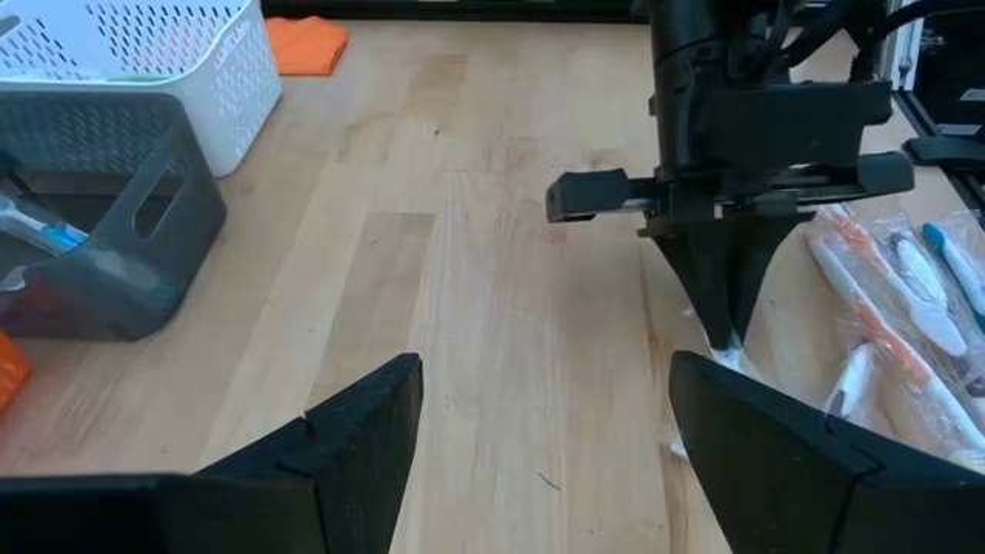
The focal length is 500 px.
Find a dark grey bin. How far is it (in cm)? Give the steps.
Position in the image: (100, 151)
Edges: (113, 94), (113, 339)
Apparent size = 339 - 94 = 245 px
Actual size ~ 15.5 cm
Depth = focal length * actual size / apparent size = 500 * 15.5 / 245 = 31.6 cm
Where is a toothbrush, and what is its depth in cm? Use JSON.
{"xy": [945, 248], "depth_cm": 31.1}
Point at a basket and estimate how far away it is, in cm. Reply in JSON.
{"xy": [182, 48], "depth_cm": 43.7}
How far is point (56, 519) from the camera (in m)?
0.04
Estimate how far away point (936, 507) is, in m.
0.05
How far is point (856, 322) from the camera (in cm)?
29.1
